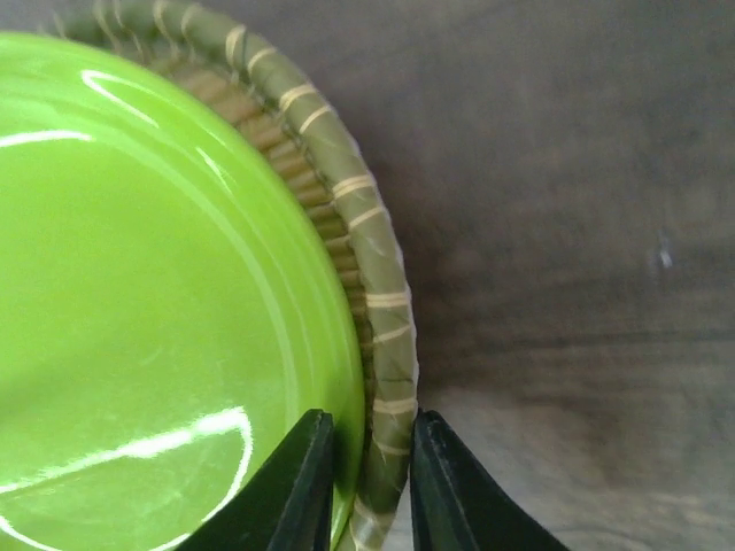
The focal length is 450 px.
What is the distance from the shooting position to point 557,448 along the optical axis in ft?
0.33

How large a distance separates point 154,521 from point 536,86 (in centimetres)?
15.0

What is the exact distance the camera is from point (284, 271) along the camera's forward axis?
10.2 cm

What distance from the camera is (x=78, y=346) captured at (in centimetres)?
12.2

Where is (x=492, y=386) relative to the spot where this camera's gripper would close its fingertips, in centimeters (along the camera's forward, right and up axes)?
(1.0, 2.8, 0.8)

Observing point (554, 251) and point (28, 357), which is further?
point (28, 357)

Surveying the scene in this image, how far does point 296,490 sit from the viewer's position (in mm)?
64

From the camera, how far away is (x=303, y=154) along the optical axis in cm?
9.4

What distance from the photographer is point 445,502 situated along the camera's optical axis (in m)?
0.06

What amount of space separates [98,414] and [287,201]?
8.4 cm

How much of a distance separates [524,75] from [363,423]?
0.281 feet

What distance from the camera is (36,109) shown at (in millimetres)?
112

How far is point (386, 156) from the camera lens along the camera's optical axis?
11.7cm

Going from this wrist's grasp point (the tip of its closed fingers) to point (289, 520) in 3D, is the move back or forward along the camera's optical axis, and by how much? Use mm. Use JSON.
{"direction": "back", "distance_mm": 37}

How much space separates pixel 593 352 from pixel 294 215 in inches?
2.81

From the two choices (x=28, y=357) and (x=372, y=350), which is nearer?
(x=372, y=350)

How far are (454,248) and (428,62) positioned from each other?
47 millimetres

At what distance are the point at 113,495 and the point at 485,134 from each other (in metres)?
0.14

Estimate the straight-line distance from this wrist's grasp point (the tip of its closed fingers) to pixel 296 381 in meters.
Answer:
0.02

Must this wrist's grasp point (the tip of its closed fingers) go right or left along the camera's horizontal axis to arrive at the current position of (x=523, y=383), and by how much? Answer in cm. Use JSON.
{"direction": "right", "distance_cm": 3.5}

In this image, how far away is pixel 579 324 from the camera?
0.10m

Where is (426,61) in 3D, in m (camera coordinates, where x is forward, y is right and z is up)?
(0.112, 0.015, 0.054)

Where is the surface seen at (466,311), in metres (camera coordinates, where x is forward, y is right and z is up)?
(0.108, 0.024, -0.009)

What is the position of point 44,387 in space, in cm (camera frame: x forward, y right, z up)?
(12.6, -9.1, -3.2)
